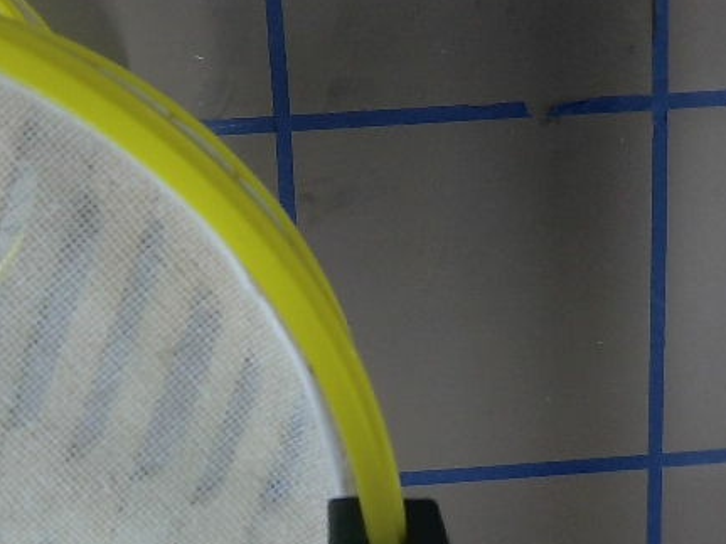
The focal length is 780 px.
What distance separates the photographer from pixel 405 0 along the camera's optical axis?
18.50 inches

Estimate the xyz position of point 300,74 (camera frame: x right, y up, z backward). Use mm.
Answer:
(-38, 121, -473)

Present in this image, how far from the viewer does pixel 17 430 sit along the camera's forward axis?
162mm

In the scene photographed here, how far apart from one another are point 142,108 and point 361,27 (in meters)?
0.376

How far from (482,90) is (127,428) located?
375 mm

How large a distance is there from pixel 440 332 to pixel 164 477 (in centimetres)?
35.9

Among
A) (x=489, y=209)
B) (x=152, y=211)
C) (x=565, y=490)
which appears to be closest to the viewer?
(x=152, y=211)

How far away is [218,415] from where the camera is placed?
15.7 centimetres

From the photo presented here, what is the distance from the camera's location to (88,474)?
0.163 metres

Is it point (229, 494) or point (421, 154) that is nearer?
point (229, 494)

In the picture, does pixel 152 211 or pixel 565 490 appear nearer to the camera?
pixel 152 211

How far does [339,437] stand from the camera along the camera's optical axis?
135mm

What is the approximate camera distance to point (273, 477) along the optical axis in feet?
0.520

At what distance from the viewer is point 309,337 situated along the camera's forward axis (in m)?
0.125

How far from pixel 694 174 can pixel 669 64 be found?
0.233ft

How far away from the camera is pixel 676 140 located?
498mm

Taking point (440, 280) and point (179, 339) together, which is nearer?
point (179, 339)

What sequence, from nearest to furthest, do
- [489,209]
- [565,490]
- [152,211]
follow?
[152,211] → [489,209] → [565,490]

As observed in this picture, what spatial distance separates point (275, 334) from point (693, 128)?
0.427m

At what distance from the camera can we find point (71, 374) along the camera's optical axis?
157mm

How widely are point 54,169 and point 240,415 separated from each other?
5.9cm

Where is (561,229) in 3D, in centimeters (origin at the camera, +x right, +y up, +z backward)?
(12.7, 2.7, -50.3)

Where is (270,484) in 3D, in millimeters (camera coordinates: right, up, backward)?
(-19, -43, -159)
